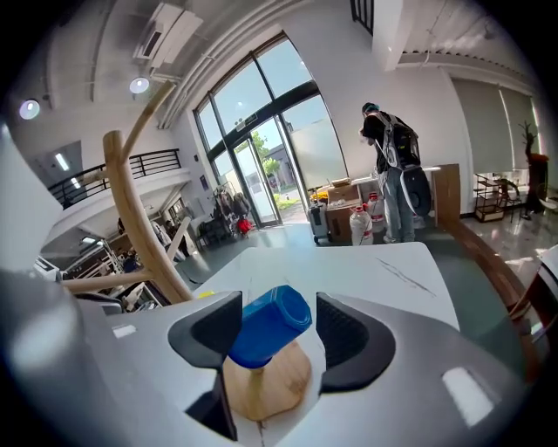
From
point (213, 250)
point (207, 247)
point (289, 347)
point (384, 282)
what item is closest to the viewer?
point (289, 347)

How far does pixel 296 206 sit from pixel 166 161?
459.0 centimetres

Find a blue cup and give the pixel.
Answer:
[268, 326]

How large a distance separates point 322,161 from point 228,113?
9.101 feet

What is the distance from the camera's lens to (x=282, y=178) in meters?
2.96

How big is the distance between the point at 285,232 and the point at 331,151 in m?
1.90

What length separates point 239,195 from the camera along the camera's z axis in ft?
10.31

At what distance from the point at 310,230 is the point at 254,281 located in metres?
2.21

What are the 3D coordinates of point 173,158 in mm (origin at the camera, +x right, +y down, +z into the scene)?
(-3676, -2446, 3606)

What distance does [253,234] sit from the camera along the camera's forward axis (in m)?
3.57

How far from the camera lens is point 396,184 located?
976 millimetres

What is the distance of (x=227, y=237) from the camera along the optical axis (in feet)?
13.63

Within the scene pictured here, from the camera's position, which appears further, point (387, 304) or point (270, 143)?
point (270, 143)

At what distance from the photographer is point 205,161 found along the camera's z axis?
3427mm

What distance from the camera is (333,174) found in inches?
92.94

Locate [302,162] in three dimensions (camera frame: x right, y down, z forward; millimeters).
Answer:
(492, -1360, 2569)

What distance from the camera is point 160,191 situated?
3.75 meters

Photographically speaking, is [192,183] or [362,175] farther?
[192,183]
